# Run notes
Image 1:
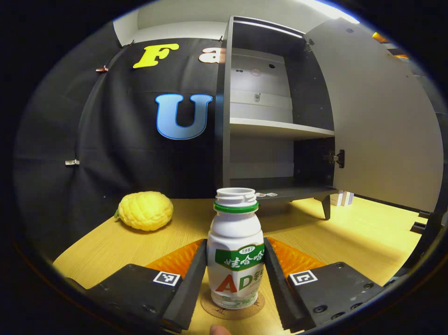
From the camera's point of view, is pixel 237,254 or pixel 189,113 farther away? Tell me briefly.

Farther: pixel 189,113

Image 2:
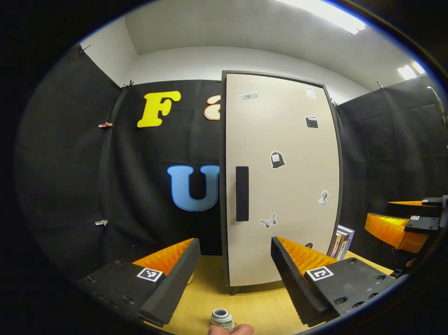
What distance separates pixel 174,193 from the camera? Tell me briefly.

I'd estimate 68.1cm.

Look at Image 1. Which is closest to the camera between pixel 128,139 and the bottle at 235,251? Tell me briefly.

The bottle at 235,251 is nearer the lens.

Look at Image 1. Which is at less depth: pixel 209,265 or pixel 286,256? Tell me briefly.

Pixel 286,256.

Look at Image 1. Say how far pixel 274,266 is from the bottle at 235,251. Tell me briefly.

That's roughly 3.5cm.

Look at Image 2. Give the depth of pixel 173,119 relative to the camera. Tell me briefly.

69.0cm from the camera.

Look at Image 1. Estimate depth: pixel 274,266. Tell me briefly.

About 8.6cm from the camera.

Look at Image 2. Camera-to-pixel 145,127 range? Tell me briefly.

I'd say 68.4cm.

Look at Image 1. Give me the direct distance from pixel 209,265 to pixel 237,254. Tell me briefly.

That's roughly 4.2cm.

